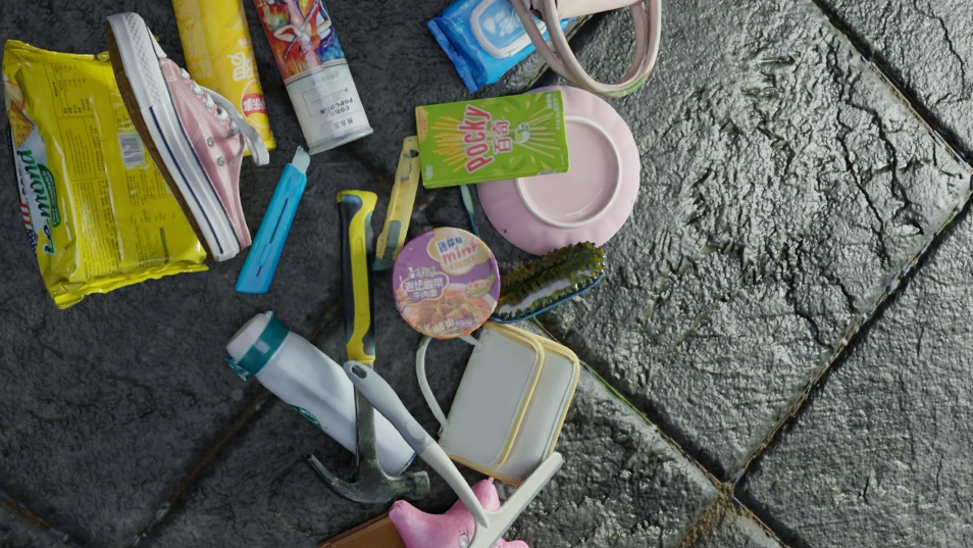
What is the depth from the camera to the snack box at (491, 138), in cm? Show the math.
Edges: (417, 147), (565, 128)
Real span parallel to the image plane ≈ 15.7 cm
Span in pixels = sqrt((565 - 417)^2 + (147 - 128)^2) = 149 px
Focal length ≈ 940 px
Distance = focal length * real span / span in pixels = 940 * 15.7 / 149 = 99.0 cm
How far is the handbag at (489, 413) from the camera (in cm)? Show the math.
Edges: (415, 375), (580, 375)
Real span parallel to the image plane ≈ 18.0 cm
Span in pixels = 580 - 415 = 165 px
Distance = focal length * real span / span in pixels = 940 * 18.0 / 165 = 102.5 cm
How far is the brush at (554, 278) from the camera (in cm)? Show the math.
Edges: (489, 317), (604, 264)
Real span parallel to the image plane ≈ 13.8 cm
Span in pixels = sqrt((604 - 489)^2 + (317 - 264)^2) = 127 px
Distance = focal length * real span / span in pixels = 940 * 13.8 / 127 = 102.1 cm
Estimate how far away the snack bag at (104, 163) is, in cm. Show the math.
Edges: (27, 42), (104, 293)
Real span parallel to the image plane ≈ 25.1 cm
Span in pixels = sqrt((104 - 27)^2 + (293 - 42)^2) = 263 px
Distance = focal length * real span / span in pixels = 940 * 25.1 / 263 = 89.7 cm
